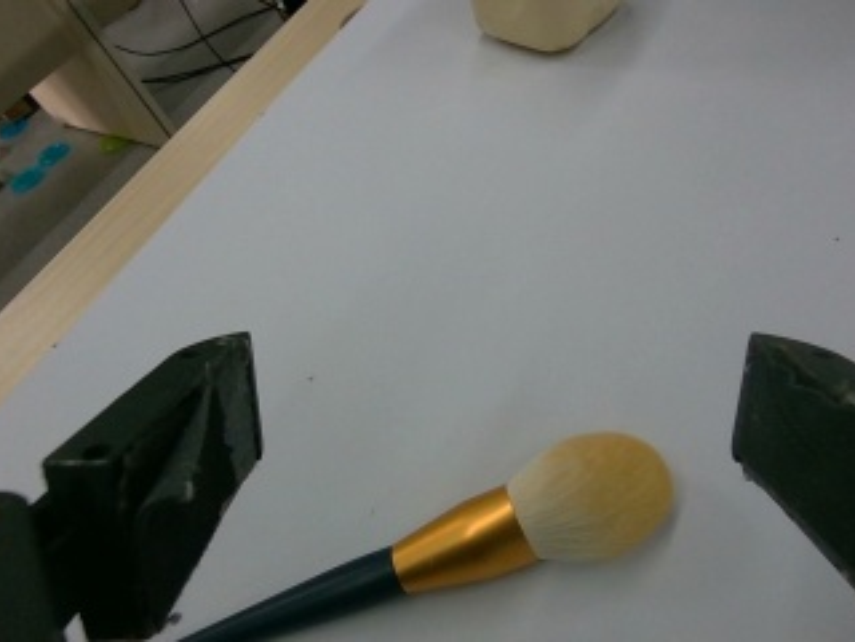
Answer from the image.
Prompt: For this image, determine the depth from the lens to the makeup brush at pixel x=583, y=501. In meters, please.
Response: 0.185 meters

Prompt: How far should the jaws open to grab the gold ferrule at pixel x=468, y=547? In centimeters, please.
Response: 2.3 centimeters

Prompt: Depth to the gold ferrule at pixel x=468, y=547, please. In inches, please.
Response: 7.6 inches

